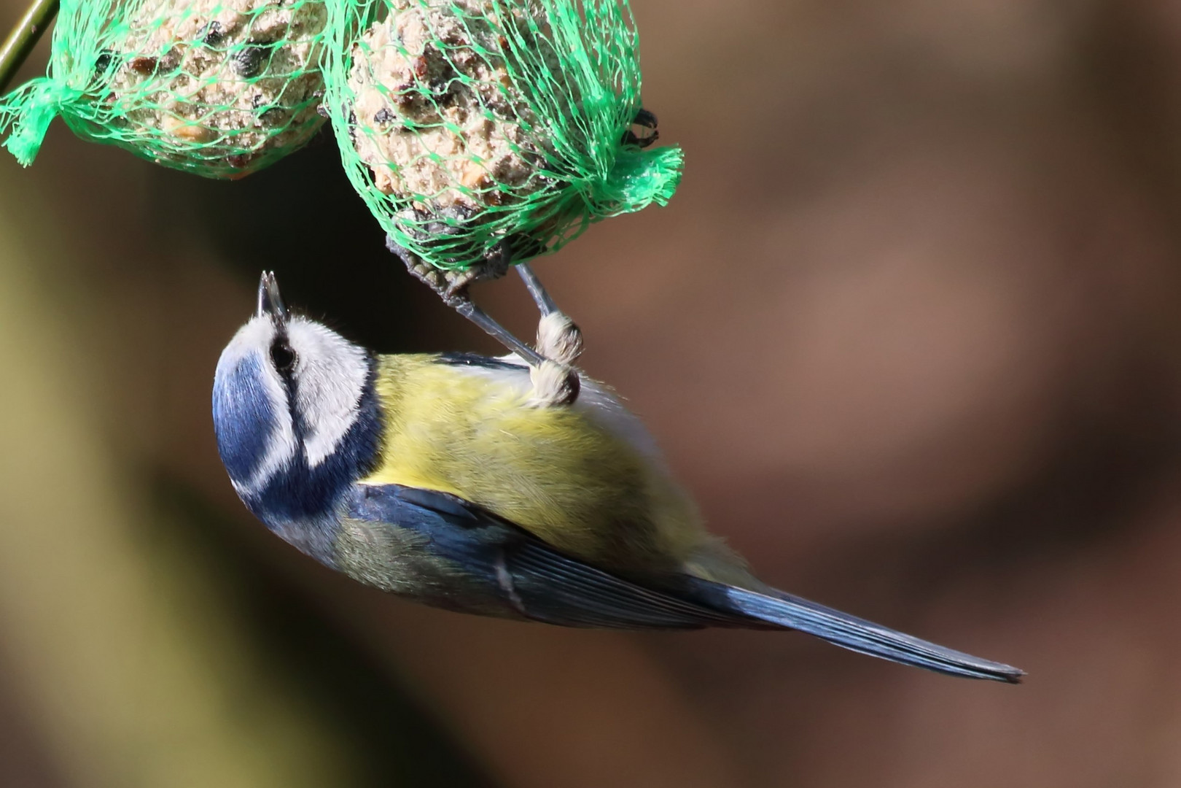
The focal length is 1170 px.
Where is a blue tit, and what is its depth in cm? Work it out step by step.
Pixel: (490, 493)
Edges: (213, 392), (1016, 682)
Apparent size = sqrt((1016 - 213)^2 + (682 - 392)^2) = 854 px
Actual size ≈ 11.3 cm
Depth = focal length * actual size / apparent size = 1170 * 11.3 / 854 = 15.5 cm
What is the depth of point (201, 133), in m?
0.13
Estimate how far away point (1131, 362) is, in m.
0.20
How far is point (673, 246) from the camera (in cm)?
20.8
